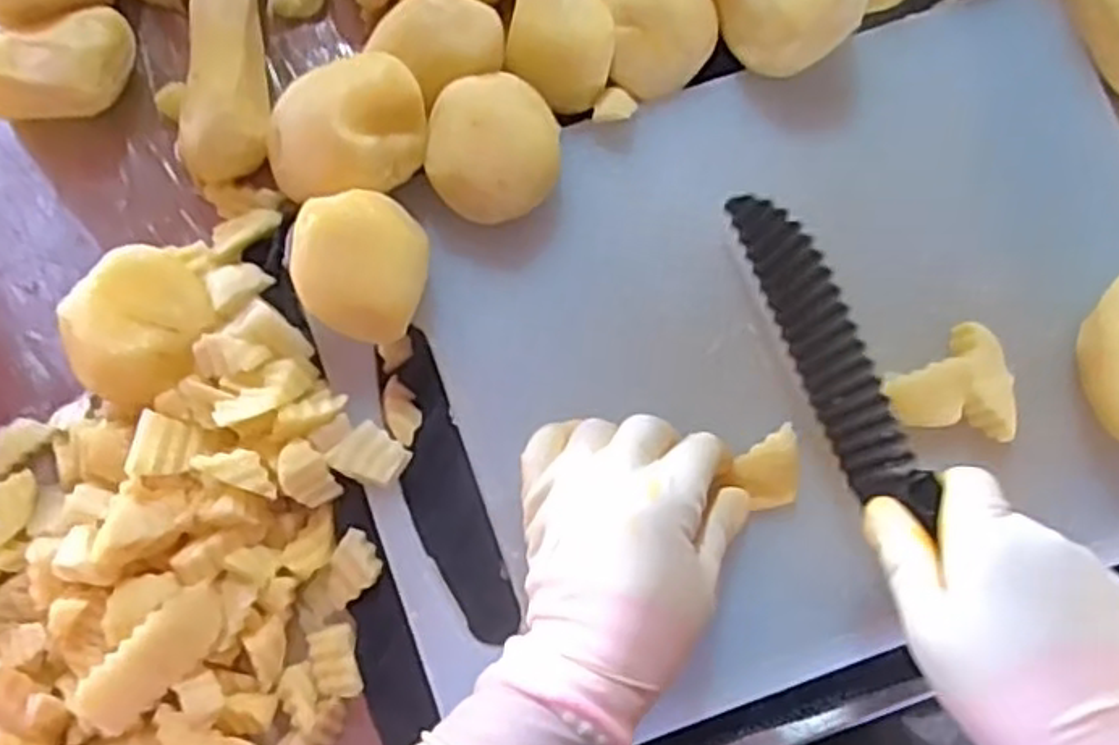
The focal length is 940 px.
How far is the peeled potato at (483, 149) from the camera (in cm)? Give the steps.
Edges: (492, 73), (491, 226)
Physical span ≈ 6.9 cm
Span in the image = √((492 − 491)² + (226 − 73)²) = 153 px
Depth = focal length × physical span / span in the image = 940 × 6.9 / 153 = 42.4 cm
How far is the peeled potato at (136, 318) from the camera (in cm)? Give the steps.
Edges: (135, 244), (134, 412)
Physical span ≈ 7.5 cm
Span in the image = √((135 − 134)² + (412 − 244)²) = 168 px
Depth = focal length × physical span / span in the image = 940 × 7.5 / 168 = 42.0 cm
